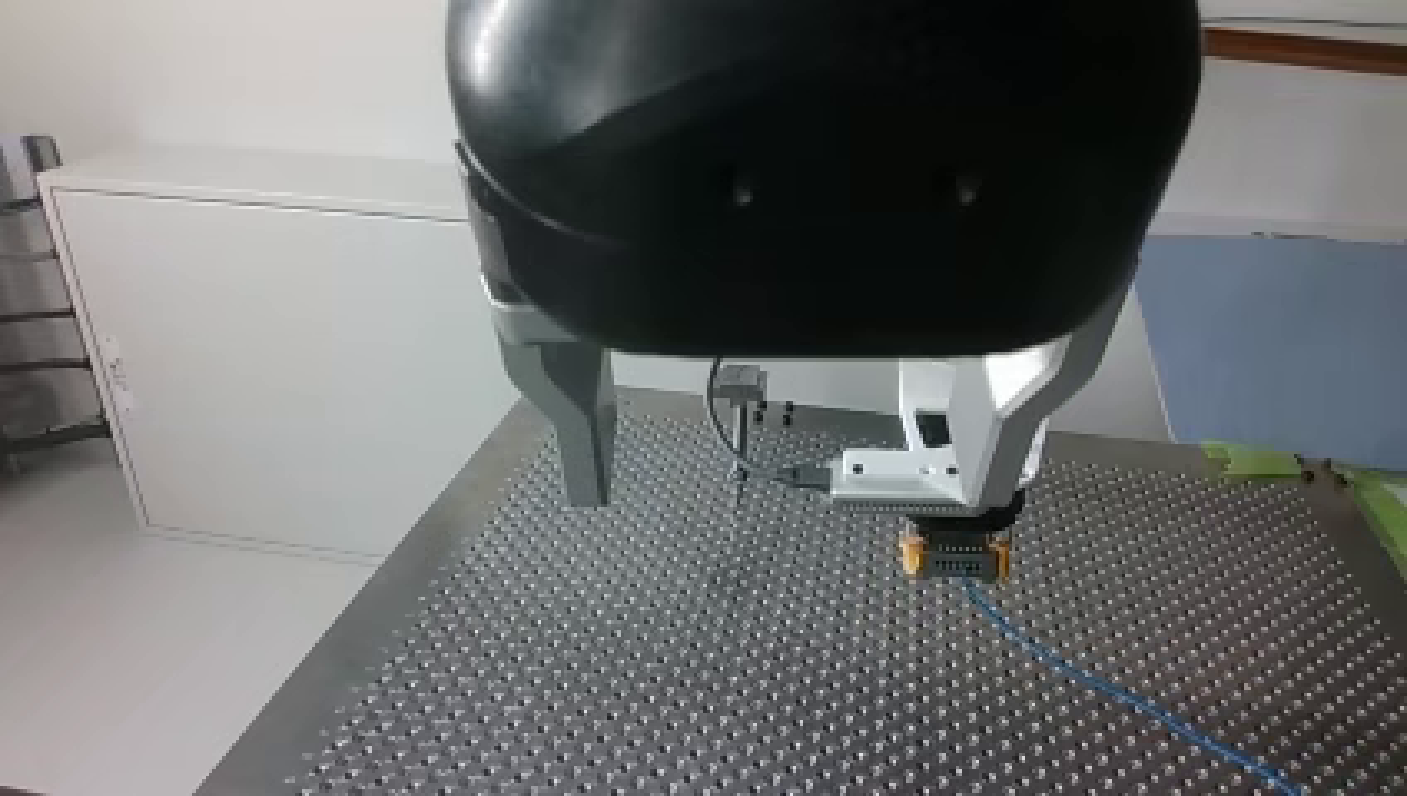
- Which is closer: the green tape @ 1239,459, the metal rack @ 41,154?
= green tape
